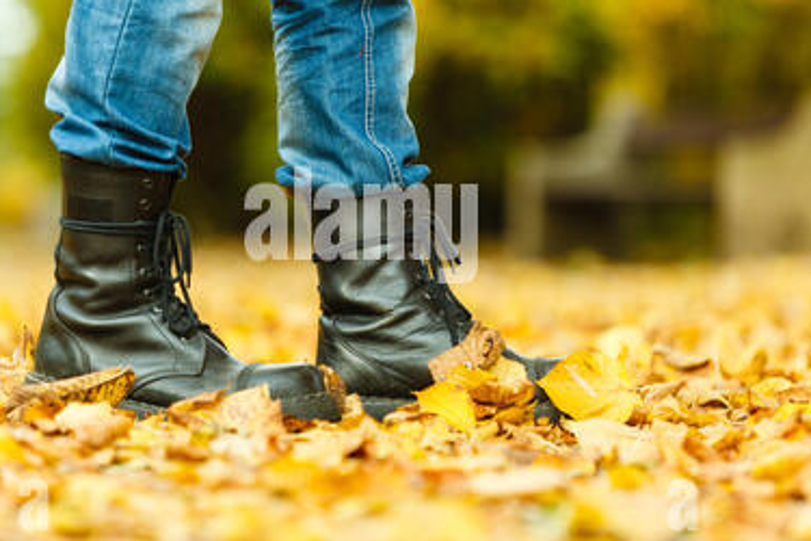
Checking: how far is the yellow leaf at column 591, row 388 from my camera right now? A rough figure will do. 5 feet
Find the distance between the black leather boot at column 145, row 301 and the spot at column 390, row 96. A rough figure will do. 1 foot
Taking 3 feet as the threshold, is the boot sole at column 288, row 405 beyond it from the camera? Return a boolean. True
I'd like to know the distance between the yellow leaf at column 591, row 388 and the boot sole at column 288, row 405. A rough figure will do. 1 foot
The dry brown leaf at column 470, row 351 is how far from the camera? A rough figure will do. 5 feet
